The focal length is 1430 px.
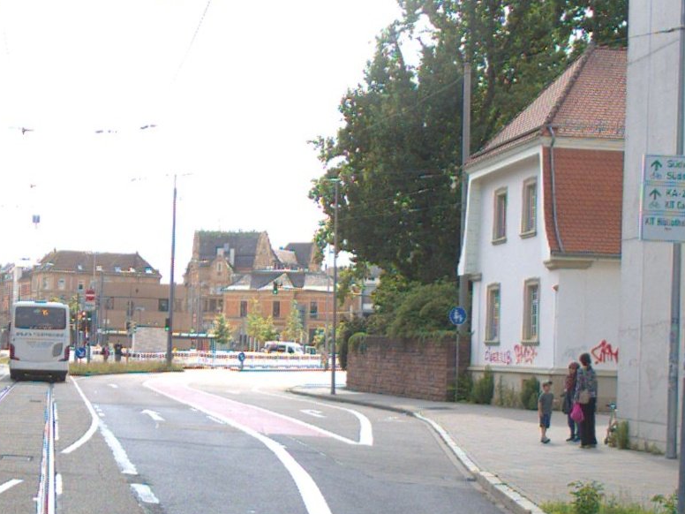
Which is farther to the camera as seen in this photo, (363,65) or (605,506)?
(363,65)

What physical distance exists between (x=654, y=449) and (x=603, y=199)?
729 inches

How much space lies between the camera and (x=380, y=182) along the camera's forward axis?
65842 mm

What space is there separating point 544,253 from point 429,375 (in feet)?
38.2

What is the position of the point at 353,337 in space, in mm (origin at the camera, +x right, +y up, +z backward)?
(495, -3591, -66590)

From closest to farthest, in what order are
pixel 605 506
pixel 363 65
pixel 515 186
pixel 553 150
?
1. pixel 605 506
2. pixel 553 150
3. pixel 515 186
4. pixel 363 65

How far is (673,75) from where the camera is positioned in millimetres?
26617

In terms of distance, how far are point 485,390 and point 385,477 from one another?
95.7ft

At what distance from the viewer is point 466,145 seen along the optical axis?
54.6 meters

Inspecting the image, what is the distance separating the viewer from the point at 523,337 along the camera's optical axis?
4603cm

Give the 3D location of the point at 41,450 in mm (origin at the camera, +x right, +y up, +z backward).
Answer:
(-4214, -2586, -19589)

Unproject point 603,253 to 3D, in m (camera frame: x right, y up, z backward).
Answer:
(7.55, 0.08, -43.17)

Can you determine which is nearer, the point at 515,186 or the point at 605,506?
the point at 605,506

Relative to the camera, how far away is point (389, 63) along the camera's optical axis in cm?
6329

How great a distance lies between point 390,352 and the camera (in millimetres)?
59943

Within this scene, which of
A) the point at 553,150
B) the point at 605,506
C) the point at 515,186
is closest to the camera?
the point at 605,506

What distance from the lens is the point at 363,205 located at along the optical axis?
66943mm

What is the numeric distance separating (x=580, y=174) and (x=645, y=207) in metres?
31.3

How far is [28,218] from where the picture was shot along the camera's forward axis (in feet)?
162

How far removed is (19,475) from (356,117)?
52.6 metres

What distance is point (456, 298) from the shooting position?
56.7 meters

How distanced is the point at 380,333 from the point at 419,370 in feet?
20.8
